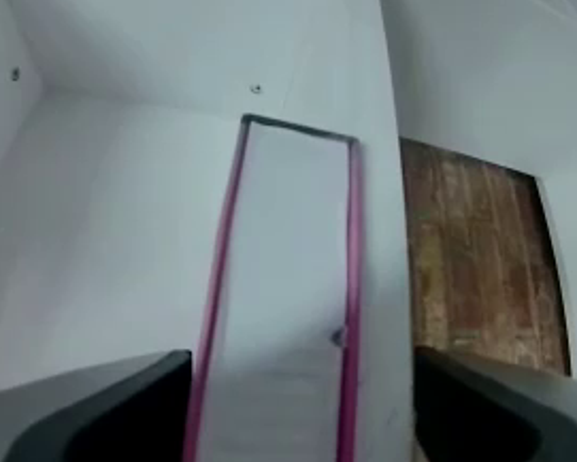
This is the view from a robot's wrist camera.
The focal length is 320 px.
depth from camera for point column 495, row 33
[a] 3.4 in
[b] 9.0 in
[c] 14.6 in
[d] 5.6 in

b

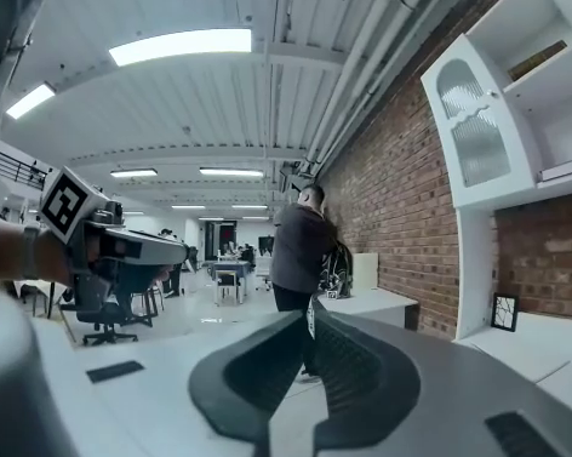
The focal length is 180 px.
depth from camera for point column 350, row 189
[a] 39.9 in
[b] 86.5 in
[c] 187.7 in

b

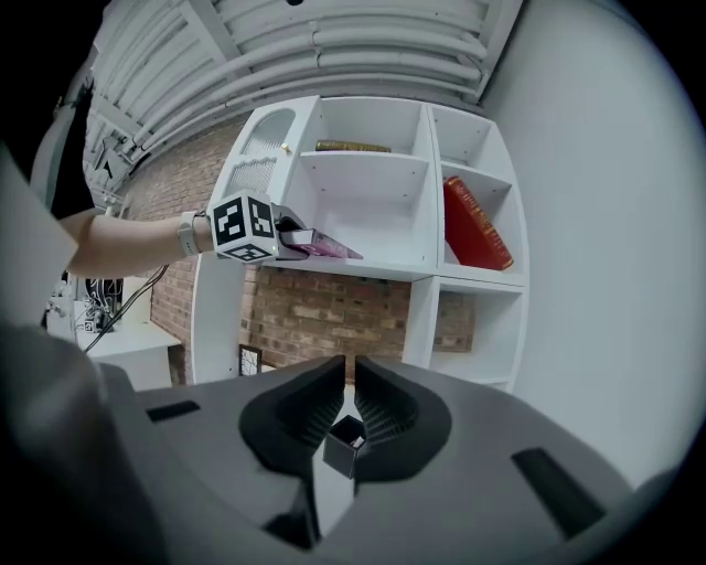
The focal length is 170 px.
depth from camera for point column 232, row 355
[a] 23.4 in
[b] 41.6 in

a

